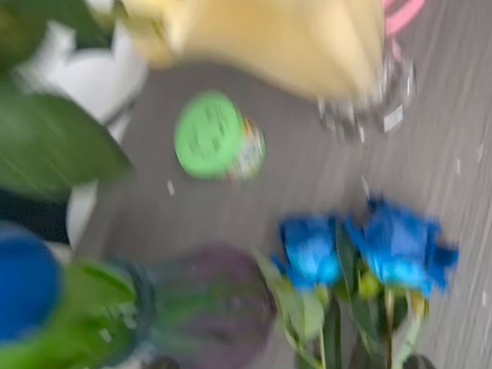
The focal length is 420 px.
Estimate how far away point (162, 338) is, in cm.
26.0
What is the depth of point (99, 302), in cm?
21.1
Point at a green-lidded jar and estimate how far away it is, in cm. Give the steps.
Position in the image: (217, 136)
Opposite edges: (175, 135), (262, 135)
Span in pixels = 262 - 175 = 87 px
Actual span ≈ 7.9 cm
Distance = focal length × actual span / span in pixels = 420 × 7.9 / 87 = 38.1 cm
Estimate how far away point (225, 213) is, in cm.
40.3
